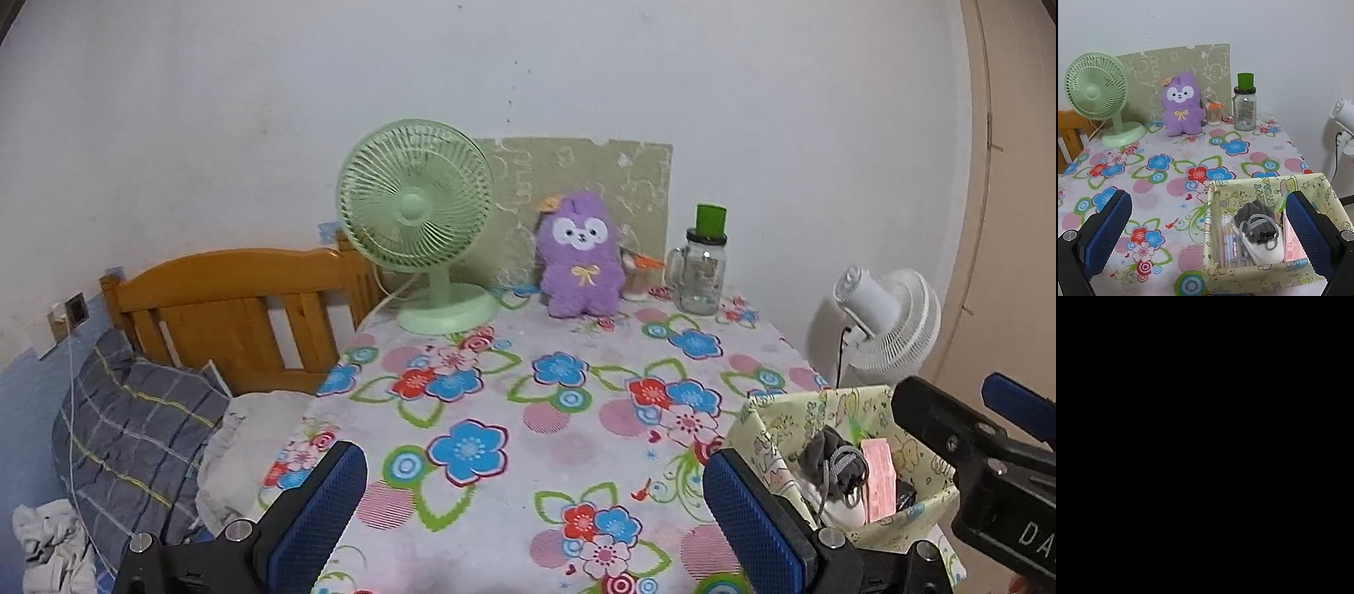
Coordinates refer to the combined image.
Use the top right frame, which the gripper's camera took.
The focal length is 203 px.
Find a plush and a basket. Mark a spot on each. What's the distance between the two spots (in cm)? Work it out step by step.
Plush: pixel (1181, 104), depth ≈ 65.3 cm
Basket: pixel (1276, 275), depth ≈ 18.0 cm
Gap across the image ≈ 30.9 cm
Depth gap = 65.3 − 18.0 = 47.3 cm
Total distance = √(gap across the image² + depth gap²) = √(30.9² + 47.3²) = 56.5 cm
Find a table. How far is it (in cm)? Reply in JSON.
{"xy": [1157, 175], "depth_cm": 49.5}
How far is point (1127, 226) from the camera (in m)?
0.348
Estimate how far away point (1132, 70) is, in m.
0.706
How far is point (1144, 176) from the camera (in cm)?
49.0
